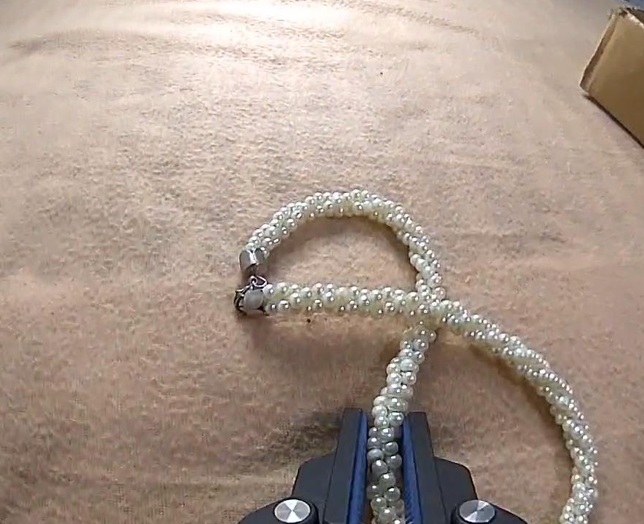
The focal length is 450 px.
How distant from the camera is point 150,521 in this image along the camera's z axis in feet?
0.323

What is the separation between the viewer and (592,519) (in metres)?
0.099

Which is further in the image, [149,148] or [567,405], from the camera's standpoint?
[149,148]

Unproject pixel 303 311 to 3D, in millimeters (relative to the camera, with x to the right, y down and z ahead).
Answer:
(-6, 15, 135)

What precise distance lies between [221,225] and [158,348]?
49 mm

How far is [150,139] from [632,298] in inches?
8.32

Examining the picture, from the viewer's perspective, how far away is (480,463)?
0.111 metres

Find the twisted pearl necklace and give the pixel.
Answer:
[424,318]

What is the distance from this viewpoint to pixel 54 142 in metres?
0.182

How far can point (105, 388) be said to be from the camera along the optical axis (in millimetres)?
119

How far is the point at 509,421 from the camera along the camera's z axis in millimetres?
118

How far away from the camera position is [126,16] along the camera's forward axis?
0.261 m

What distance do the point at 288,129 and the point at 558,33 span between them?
265 millimetres

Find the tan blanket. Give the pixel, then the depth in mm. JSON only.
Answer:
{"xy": [89, 180], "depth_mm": 167}

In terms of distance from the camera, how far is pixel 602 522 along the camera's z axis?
0.323ft

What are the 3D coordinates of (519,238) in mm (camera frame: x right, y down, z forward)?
(75, -10, 161)

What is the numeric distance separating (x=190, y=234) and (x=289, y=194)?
0.039 m

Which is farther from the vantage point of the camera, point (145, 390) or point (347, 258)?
point (347, 258)

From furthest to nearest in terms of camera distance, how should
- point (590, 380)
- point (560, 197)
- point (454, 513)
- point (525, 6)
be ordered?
point (525, 6) → point (560, 197) → point (590, 380) → point (454, 513)
